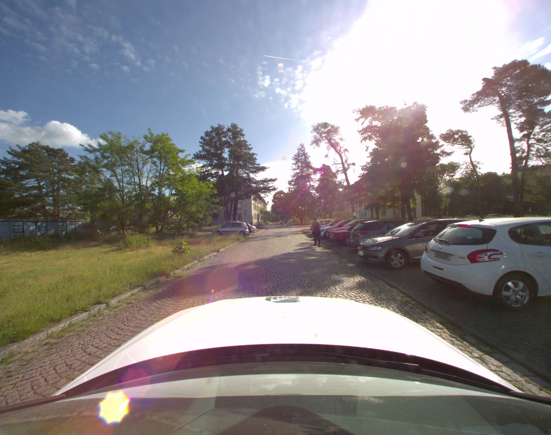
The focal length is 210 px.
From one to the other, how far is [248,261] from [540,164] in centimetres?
6363

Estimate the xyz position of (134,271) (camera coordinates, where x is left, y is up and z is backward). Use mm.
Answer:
(4002, -1525, -6053)

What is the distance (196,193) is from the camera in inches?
763

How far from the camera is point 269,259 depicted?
26.1 ft

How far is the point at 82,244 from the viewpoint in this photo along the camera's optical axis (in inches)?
581

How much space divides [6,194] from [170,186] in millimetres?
44143

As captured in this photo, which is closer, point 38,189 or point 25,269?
point 25,269

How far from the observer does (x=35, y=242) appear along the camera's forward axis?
1461 cm

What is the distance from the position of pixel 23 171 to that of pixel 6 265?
51.1 meters

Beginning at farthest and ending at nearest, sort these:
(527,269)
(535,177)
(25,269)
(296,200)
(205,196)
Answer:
1. (296,200)
2. (535,177)
3. (205,196)
4. (25,269)
5. (527,269)

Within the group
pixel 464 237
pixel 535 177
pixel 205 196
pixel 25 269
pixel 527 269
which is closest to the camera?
pixel 527 269

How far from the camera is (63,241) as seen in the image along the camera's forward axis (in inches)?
619

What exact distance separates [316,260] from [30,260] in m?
12.1

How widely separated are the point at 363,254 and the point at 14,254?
16.4 m

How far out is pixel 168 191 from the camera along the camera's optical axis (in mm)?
21269

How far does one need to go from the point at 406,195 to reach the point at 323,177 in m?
38.4

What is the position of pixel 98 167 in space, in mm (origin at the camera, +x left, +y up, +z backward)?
(16118, 4518, -19438)

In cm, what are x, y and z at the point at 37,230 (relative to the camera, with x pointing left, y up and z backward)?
(1769, -94, -1593)

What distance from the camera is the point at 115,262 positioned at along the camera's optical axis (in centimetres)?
816

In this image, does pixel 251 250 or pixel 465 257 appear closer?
pixel 465 257

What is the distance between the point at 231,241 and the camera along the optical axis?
14.5 m

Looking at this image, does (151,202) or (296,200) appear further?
(296,200)

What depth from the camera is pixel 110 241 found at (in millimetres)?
15695
